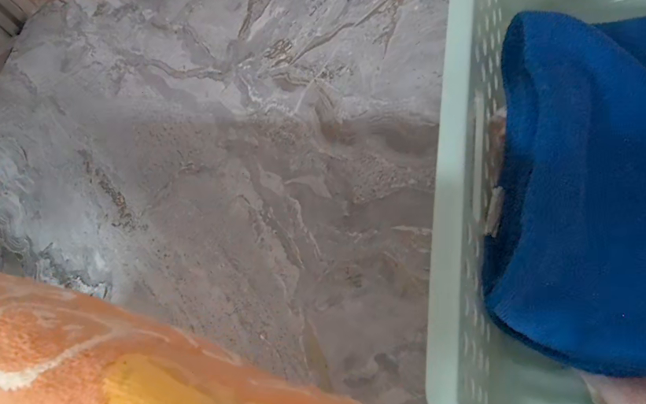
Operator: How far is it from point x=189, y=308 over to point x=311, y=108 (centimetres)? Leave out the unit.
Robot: 16.1
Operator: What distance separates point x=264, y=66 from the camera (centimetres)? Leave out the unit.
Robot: 42.7
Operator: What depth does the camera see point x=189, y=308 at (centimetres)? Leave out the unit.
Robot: 35.9
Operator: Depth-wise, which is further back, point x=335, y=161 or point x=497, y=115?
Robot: point x=335, y=161
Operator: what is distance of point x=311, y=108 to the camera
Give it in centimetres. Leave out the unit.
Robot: 39.2
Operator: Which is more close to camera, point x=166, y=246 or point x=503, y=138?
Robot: point x=503, y=138
